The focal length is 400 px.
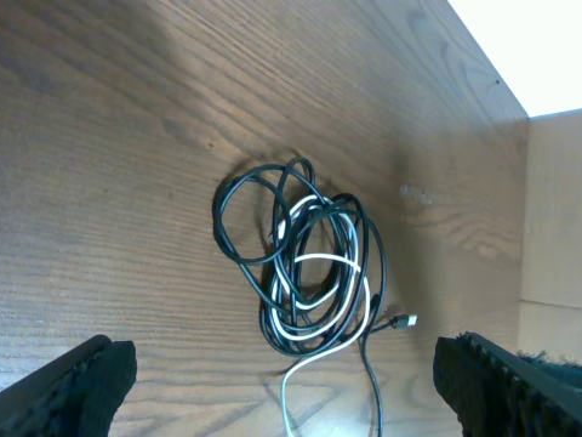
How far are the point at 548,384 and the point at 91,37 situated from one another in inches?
10.14

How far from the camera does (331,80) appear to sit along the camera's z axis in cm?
38.0

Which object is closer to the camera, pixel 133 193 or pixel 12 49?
pixel 12 49

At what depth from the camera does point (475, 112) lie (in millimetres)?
658

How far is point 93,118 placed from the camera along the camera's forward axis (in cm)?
22.3

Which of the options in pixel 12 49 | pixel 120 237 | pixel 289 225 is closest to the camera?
pixel 12 49

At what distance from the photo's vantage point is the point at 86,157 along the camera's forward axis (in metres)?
0.22

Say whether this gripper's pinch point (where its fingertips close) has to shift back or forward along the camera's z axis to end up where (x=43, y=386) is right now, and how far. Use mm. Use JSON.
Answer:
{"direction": "back", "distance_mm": 28}

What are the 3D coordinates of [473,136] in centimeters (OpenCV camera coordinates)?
(30.1, -13.5, 65.3)

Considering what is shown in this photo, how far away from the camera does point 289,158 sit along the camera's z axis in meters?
0.34

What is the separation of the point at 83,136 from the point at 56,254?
6.7 cm

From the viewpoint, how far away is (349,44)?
40.2 cm

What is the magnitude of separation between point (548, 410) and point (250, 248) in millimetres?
256

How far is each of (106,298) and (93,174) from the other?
72mm

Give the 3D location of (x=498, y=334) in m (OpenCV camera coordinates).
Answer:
(0.395, 0.220, 0.750)

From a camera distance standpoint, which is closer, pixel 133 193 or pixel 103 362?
pixel 103 362

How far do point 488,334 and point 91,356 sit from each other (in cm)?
75.8

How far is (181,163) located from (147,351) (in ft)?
0.41

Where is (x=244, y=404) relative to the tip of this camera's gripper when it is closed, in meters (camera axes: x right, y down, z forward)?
(-0.034, 0.111, 0.209)

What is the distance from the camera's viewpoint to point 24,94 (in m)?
0.20

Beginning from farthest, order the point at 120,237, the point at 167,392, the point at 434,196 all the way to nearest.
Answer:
1. the point at 434,196
2. the point at 167,392
3. the point at 120,237

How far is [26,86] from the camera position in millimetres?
199

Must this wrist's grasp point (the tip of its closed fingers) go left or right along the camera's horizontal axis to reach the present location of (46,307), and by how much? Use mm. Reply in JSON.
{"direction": "left", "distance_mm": 128}

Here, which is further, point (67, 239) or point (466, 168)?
point (466, 168)

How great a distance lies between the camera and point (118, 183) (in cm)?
23.3

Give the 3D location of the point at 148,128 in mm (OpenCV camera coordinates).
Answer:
(-90, -57, 247)

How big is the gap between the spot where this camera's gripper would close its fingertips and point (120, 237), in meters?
0.17
